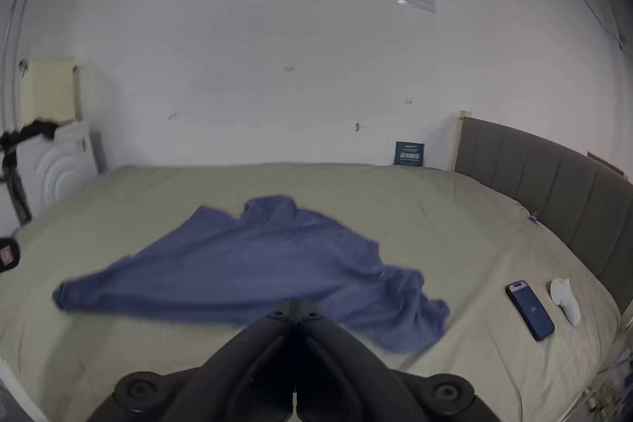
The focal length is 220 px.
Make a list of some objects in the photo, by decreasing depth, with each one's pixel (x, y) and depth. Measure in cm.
1. dark teal box: [411, 154], 110.2 cm
2. blue cloth garment: [216, 266], 37.6 cm

